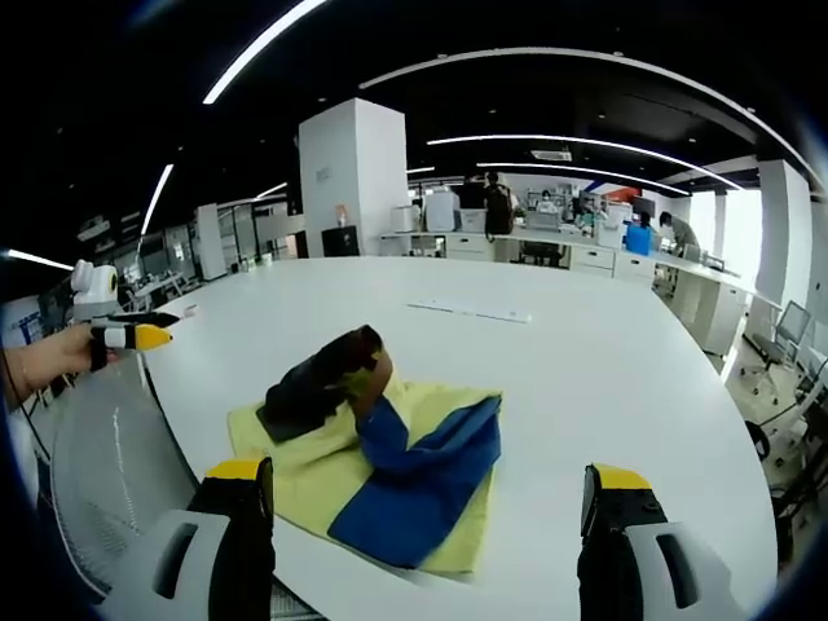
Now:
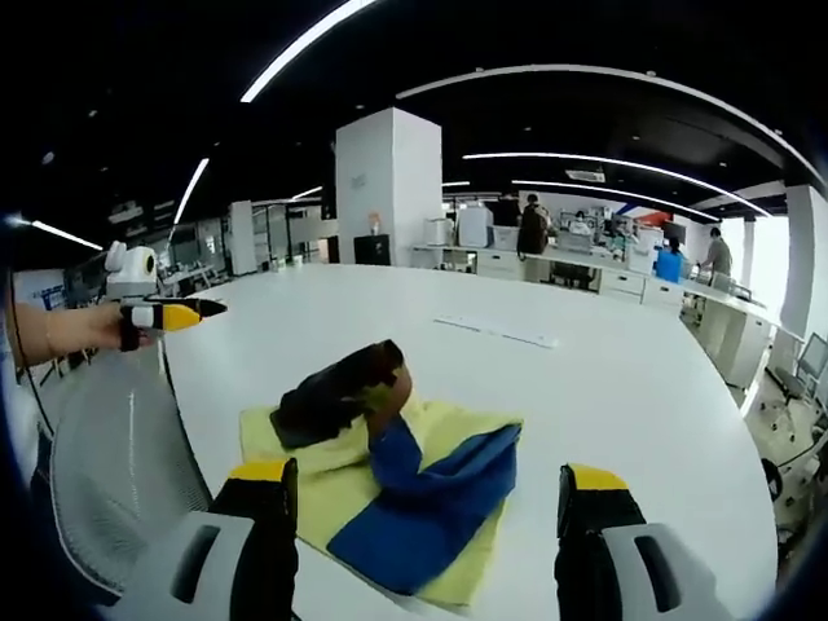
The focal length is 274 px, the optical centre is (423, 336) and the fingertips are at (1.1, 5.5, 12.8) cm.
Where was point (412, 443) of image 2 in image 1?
[397, 421]
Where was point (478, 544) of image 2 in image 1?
[472, 511]
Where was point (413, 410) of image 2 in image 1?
[395, 390]
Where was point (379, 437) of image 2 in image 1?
[366, 419]
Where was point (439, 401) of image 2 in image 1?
[419, 381]
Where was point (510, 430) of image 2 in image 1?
[490, 402]
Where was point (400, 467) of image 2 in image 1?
[389, 446]
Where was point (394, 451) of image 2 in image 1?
[382, 431]
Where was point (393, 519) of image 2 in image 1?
[391, 496]
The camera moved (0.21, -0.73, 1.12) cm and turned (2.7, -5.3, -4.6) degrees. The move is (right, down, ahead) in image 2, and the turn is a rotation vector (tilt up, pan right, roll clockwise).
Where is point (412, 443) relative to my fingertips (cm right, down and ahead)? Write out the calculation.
Match in image 1: (397, 421)
Lens distortion: too large to triangulate
Estimated depth ≈ 25.6 cm
Right of the camera ≈ -1.1 cm
Down from the camera ≈ 10.5 cm
Offset = (right, down, depth) - fingertips = (-1.1, 10.5, 25.6) - (1.1, 5.5, 12.8) = (-2.2, 5.0, 12.8) cm
Between the fingers? no
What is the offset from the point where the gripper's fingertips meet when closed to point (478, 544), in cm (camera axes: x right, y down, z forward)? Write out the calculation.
Match in image 1: (472, 511)
Lens distortion: too large to triangulate
Estimated depth ≈ 17.5 cm
Right of the camera ≈ 4.5 cm
Down from the camera ≈ 17.1 cm
Offset = (right, down, depth) - fingertips = (4.5, 17.1, 17.5) - (1.1, 5.5, 12.8) = (3.4, 11.6, 4.7) cm
Between the fingers? no
